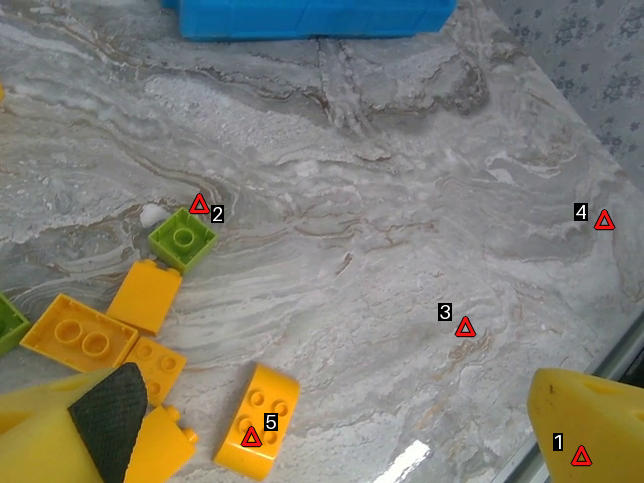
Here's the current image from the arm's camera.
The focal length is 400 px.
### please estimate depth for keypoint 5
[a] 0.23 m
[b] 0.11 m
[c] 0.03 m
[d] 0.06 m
a

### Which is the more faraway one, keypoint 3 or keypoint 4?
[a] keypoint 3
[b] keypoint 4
b

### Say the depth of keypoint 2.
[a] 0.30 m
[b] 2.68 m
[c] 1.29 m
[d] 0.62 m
a

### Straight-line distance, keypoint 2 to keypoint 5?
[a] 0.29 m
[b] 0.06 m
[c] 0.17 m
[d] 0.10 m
c

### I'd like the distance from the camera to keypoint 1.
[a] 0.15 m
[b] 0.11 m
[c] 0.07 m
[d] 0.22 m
c

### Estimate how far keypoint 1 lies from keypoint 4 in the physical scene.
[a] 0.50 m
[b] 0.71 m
a

